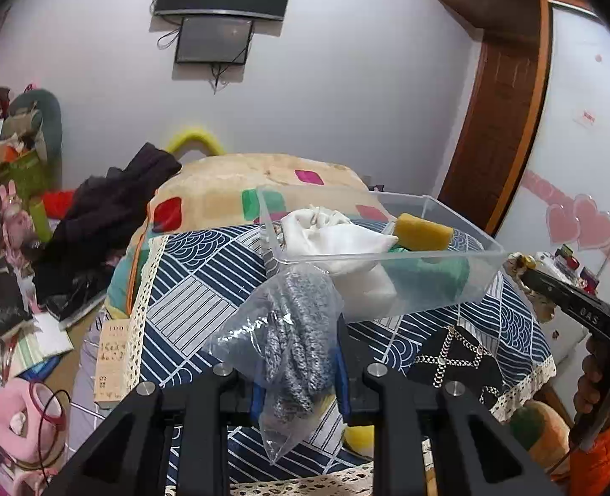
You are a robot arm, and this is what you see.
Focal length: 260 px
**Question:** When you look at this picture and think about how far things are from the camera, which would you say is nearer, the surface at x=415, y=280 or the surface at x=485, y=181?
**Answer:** The surface at x=415, y=280.

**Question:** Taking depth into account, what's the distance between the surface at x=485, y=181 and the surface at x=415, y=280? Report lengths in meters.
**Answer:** 2.11 m.

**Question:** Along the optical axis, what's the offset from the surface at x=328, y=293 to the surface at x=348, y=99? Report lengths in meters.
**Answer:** 1.39 m.

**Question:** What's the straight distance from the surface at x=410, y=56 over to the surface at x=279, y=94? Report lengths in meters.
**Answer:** 1.05 m.

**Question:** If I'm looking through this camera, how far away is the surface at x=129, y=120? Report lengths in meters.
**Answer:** 1.09 m.

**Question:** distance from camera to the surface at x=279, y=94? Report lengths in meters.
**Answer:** 1.35 m.

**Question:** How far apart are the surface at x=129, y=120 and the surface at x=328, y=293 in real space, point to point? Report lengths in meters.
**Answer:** 1.59 m.

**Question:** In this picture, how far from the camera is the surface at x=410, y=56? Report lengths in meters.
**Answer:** 1.40 m.

